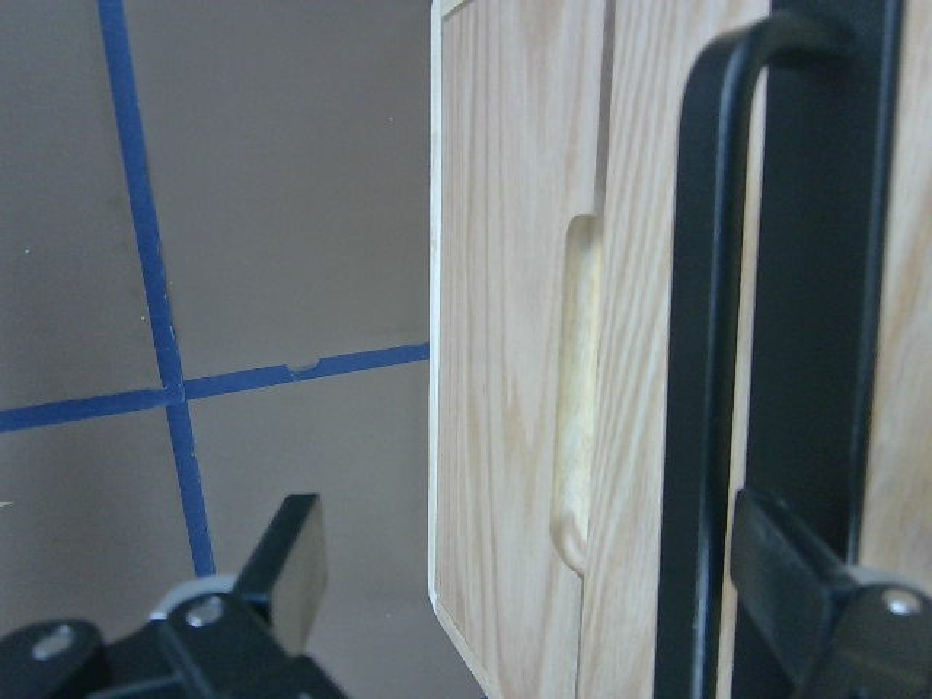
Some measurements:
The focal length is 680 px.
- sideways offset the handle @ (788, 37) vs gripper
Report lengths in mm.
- right 47 millimetres
